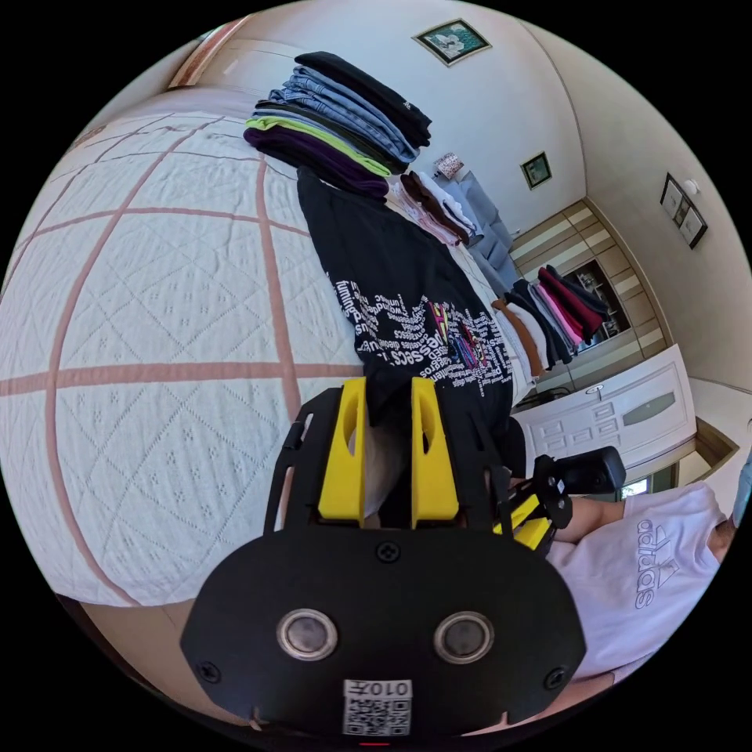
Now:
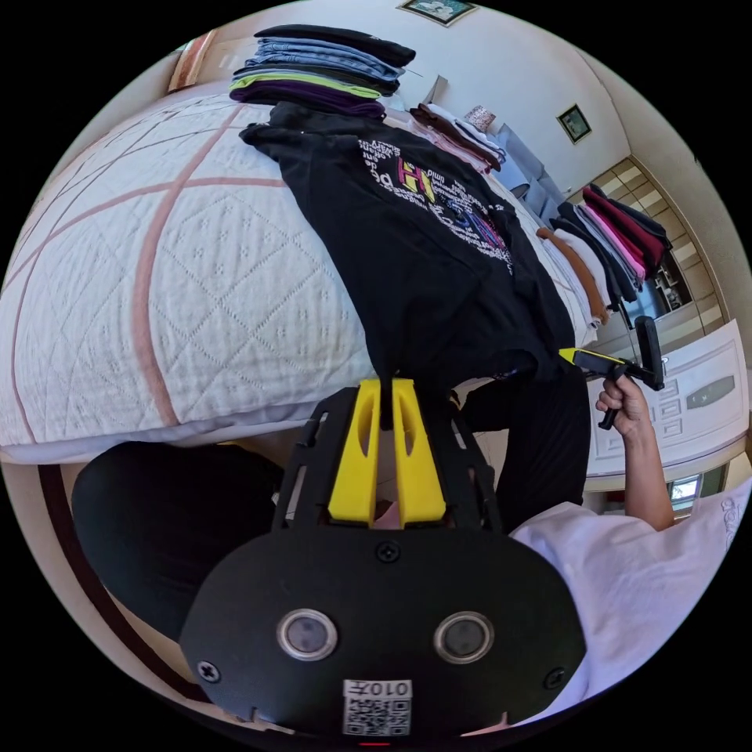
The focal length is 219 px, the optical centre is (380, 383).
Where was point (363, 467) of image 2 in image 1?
moved
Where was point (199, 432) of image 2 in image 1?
hidden
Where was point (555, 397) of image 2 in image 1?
[502, 452]
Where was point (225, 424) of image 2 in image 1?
hidden
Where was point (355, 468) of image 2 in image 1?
moved
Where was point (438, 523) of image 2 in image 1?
on the gripper
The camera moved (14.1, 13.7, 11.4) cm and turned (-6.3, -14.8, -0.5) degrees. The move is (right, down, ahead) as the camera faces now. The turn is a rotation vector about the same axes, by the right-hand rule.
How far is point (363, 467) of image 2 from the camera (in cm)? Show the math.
In image 1: it moved, so can't triangulate
Estimated depth ≈ 7.5 cm
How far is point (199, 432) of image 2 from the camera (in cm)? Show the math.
In image 1: hidden, so can't triangulate
Estimated depth ≈ 15.3 cm
